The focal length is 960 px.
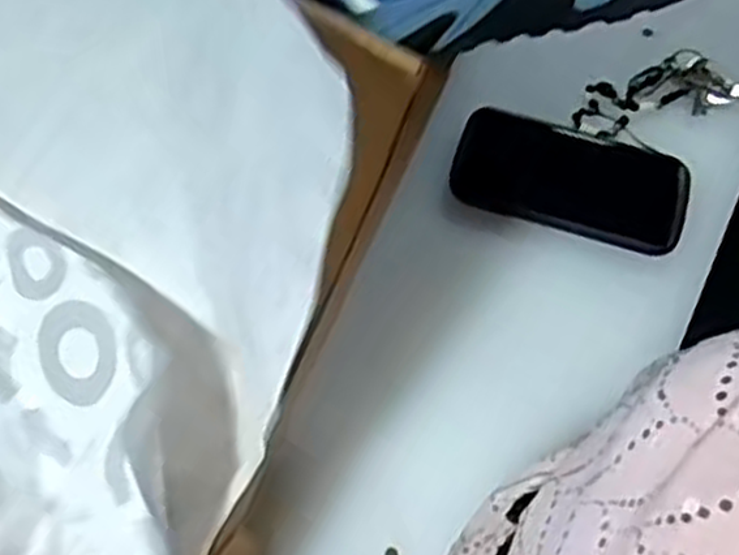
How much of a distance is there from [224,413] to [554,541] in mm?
179

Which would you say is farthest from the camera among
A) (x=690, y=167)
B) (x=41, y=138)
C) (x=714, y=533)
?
(x=690, y=167)

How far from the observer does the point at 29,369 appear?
46.8cm

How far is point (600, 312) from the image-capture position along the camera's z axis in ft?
2.310

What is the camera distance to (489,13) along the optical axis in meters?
0.388

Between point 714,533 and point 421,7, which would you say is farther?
point 421,7

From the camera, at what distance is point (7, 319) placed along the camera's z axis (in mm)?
470

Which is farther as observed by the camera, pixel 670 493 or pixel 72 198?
pixel 72 198

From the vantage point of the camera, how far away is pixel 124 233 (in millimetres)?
461

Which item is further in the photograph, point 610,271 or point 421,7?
point 610,271

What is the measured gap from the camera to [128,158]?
446mm

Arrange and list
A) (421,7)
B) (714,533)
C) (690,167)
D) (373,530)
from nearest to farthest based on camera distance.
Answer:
(714,533), (421,7), (373,530), (690,167)

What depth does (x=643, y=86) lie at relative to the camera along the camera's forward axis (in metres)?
0.736

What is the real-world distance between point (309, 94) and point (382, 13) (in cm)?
11.1

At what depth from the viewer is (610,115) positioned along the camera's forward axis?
72.4 centimetres

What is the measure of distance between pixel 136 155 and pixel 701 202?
424 mm

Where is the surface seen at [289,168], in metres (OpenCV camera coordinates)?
(-0.030, -0.042, 0.365)

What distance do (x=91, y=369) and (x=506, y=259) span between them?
0.342 meters

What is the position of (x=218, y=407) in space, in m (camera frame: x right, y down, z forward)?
(-0.071, 0.061, 0.461)

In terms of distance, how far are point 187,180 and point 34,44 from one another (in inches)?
4.09

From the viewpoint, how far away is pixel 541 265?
0.697 m

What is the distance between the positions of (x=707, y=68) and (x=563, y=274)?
208 millimetres

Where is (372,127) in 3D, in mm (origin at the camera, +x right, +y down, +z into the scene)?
(1, -61, 388)
